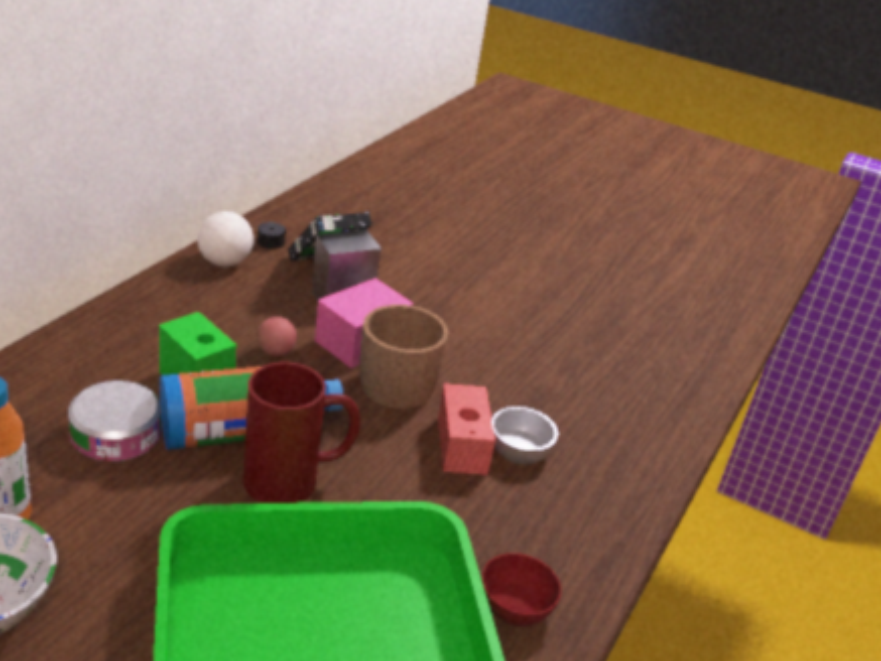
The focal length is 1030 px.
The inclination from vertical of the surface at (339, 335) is 0 degrees.
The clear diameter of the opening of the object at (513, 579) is 2.5 inches.
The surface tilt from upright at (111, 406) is 90 degrees.
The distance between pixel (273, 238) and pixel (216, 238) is 4.0 inches.
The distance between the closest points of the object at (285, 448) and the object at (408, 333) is 4.2 inches.
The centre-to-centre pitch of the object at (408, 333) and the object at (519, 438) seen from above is 5.9 inches.
